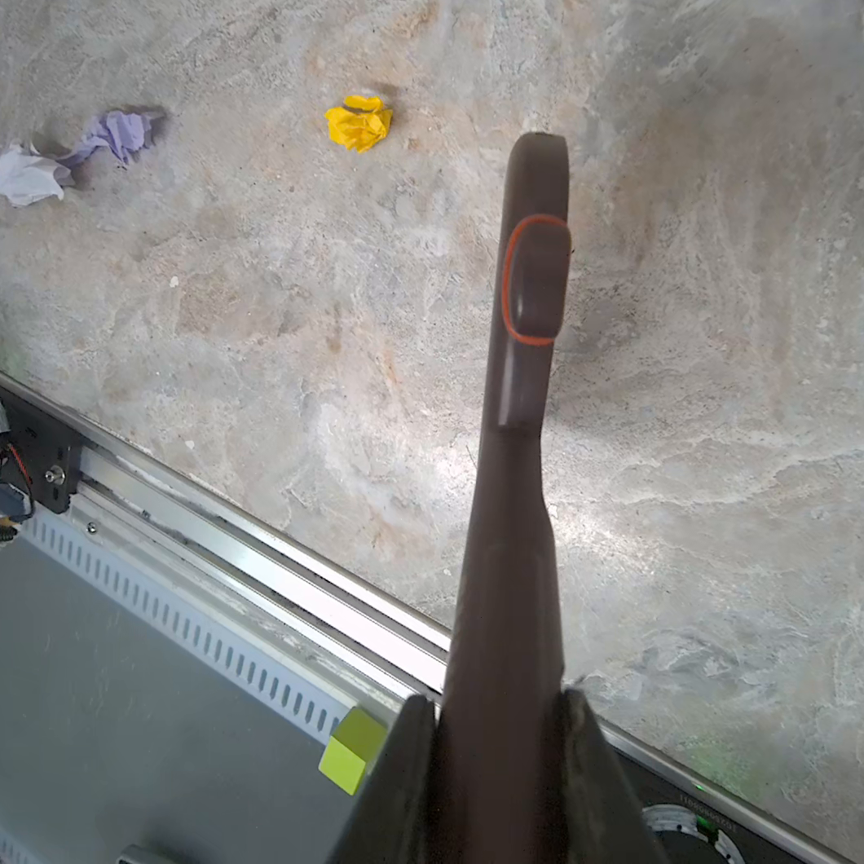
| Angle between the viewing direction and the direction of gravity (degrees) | 27 |
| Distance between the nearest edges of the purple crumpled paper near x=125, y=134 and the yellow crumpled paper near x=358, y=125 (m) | 0.132 |
